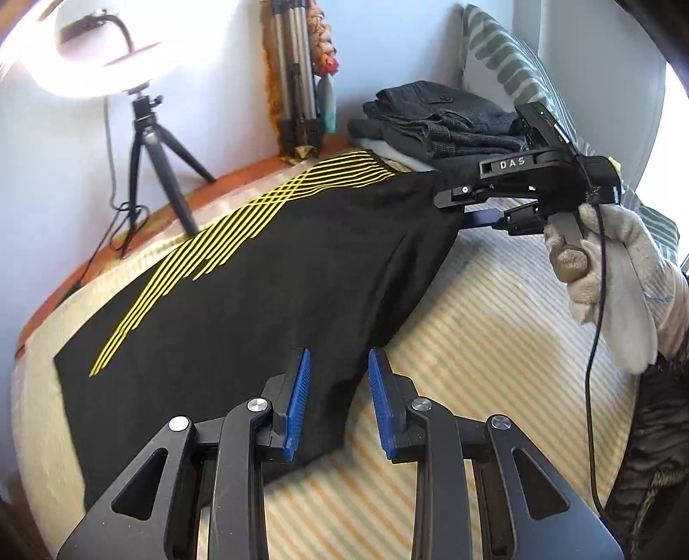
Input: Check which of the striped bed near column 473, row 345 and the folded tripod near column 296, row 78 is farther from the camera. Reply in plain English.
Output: The folded tripod, by depth.
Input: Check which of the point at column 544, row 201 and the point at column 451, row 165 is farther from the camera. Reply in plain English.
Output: The point at column 451, row 165, by depth.
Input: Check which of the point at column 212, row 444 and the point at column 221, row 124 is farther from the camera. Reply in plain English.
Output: The point at column 221, row 124, by depth.
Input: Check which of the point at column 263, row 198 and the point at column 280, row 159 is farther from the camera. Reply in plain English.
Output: The point at column 280, row 159, by depth.
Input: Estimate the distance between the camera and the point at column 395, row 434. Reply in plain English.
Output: The camera is 0.069 meters from the point at column 395, row 434.
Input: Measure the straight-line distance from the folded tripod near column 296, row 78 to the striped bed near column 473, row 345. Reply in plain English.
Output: Roughly 0.407 meters in a straight line.
